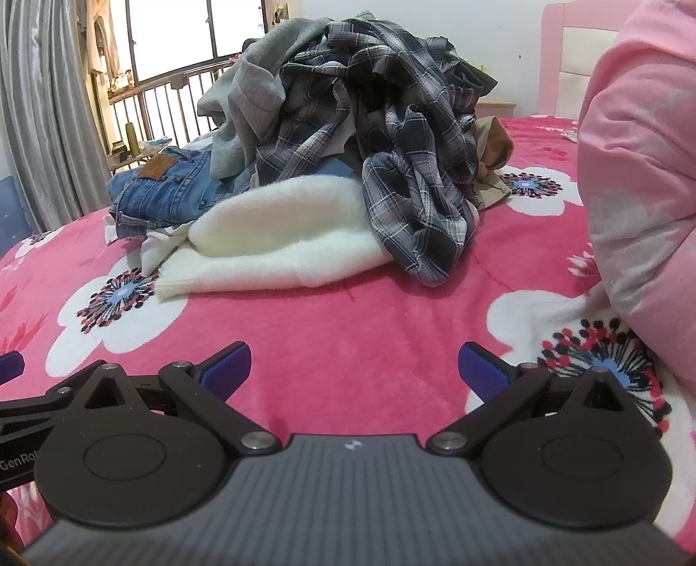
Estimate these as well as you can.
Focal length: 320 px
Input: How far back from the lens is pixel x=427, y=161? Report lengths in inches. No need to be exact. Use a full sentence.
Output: The camera is separated from pixel x=427, y=161 by 10 inches.
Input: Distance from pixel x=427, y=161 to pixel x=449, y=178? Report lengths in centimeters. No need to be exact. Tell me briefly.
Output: Straight-line distance, pixel x=449, y=178 to pixel x=427, y=161: 3 centimeters.
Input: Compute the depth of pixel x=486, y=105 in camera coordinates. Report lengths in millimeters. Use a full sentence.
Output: Looking through the camera, pixel x=486, y=105 is about 1092 millimeters away.
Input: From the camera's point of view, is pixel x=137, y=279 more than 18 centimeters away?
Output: Yes
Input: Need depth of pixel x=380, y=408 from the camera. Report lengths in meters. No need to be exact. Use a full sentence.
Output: The estimated depth of pixel x=380, y=408 from the camera is 0.19 meters.
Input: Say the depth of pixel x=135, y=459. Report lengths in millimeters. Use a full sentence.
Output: Pixel x=135, y=459 sits 46 millimeters from the camera.
